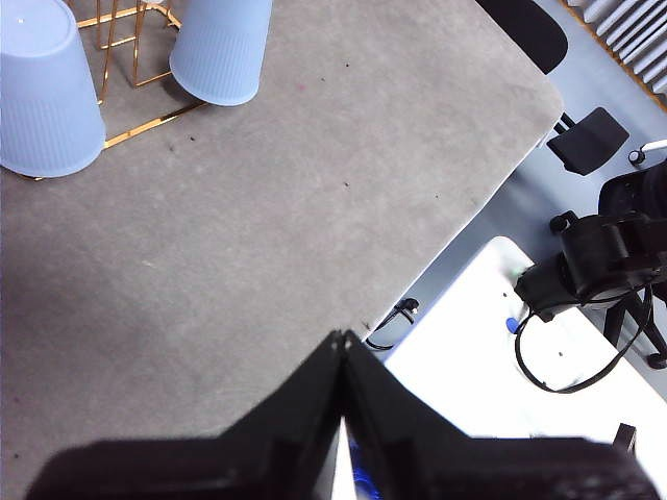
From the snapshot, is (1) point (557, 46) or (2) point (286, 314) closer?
(2) point (286, 314)

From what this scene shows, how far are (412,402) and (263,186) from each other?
1.321ft

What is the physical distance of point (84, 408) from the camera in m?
0.33

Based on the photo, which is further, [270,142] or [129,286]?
[270,142]

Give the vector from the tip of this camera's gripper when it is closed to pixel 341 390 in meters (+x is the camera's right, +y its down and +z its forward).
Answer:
(0.000, 0.006, -0.020)

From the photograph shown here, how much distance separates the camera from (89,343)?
34.7cm

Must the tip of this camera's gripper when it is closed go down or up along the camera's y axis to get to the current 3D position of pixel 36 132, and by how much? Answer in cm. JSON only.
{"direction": "up", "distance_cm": 10.5}

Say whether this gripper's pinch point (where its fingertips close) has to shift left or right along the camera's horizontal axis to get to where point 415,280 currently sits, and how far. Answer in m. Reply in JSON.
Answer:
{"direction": "right", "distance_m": 0.079}

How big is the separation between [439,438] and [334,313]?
0.39 m

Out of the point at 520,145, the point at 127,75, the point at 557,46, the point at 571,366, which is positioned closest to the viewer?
the point at 127,75

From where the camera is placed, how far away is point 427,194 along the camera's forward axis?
0.57 m

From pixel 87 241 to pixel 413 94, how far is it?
1.467 ft

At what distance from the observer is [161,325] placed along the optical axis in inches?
14.73

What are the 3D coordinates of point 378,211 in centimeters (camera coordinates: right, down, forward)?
(4.2, -4.3, 52.3)

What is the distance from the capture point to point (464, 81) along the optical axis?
0.71m

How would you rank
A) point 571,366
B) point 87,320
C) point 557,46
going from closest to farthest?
1. point 87,320
2. point 571,366
3. point 557,46

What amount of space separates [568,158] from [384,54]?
96.4 centimetres

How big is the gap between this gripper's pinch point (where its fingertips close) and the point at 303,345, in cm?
29.4

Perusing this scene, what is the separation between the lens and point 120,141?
424 millimetres

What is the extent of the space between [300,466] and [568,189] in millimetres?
2239

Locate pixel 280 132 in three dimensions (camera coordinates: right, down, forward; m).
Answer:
(-0.065, -0.127, 0.511)

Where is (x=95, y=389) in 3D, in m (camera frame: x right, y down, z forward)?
(-0.174, 0.098, 0.337)

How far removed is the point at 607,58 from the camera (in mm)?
2693

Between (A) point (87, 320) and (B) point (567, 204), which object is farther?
(B) point (567, 204)

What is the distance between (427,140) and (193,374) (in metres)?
0.41

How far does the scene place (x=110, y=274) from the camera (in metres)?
0.37

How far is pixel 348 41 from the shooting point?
0.63 m
